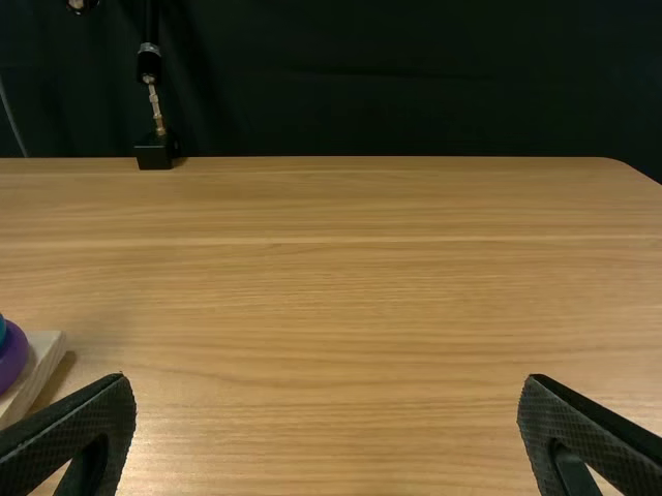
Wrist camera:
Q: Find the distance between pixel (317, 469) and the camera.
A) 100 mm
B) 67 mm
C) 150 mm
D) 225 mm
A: D
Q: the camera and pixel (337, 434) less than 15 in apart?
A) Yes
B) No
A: A
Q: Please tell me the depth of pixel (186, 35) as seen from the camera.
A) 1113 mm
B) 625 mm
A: B
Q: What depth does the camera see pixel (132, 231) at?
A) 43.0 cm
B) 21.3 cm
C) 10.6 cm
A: A
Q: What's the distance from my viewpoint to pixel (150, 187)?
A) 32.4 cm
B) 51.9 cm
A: B
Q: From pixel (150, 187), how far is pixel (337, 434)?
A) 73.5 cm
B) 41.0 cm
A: B
